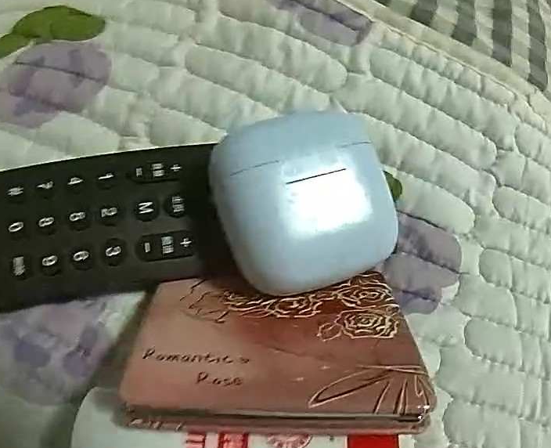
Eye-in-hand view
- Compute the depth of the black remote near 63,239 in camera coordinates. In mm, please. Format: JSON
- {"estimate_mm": 128}
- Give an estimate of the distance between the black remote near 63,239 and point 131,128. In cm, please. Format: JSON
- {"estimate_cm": 4.9}
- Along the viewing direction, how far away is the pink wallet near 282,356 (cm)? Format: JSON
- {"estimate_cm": 10.8}
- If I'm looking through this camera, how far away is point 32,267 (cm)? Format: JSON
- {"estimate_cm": 12.4}
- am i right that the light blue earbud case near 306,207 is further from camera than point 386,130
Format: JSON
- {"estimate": false}
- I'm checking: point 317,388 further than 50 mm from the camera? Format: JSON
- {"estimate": true}
